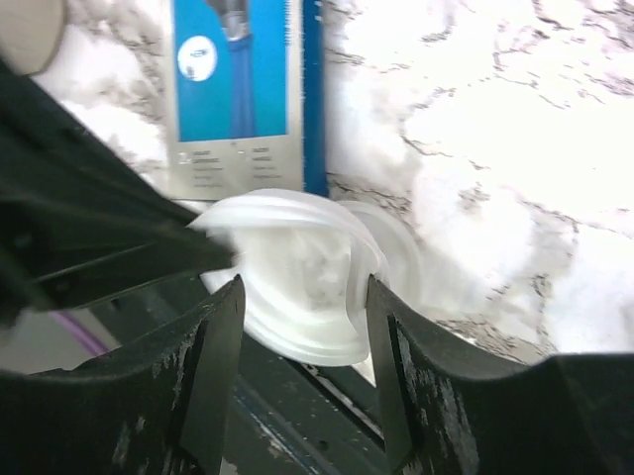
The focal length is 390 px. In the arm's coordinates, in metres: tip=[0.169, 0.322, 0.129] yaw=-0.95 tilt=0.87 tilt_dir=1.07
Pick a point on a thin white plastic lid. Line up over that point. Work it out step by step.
Thin white plastic lid: at (311, 249)
Where the gripper would land: (336, 276)
Error right in the picture ≈ -0.010 m
Error up in the picture ≈ 0.012 m
Picture right, in the arm's axes = (cos(yaw), sin(yaw)) = (cos(-0.95), sin(-0.95)) = (0.582, -0.813)
Picture up, in the arm's axes = (-sin(yaw), cos(yaw)) = (0.813, 0.582)
Move = error right · picture right + error up · picture up = -0.010 · (0.582, -0.813) + 0.012 · (0.813, 0.582) = (0.004, 0.015) m
New position = tip + move = (0.169, 0.322) + (0.004, 0.015) = (0.173, 0.337) m
Distance to move = √(0.004² + 0.015²) = 0.016 m
Already lined up (within 0.02 m)? 0.016 < 0.02, so yes
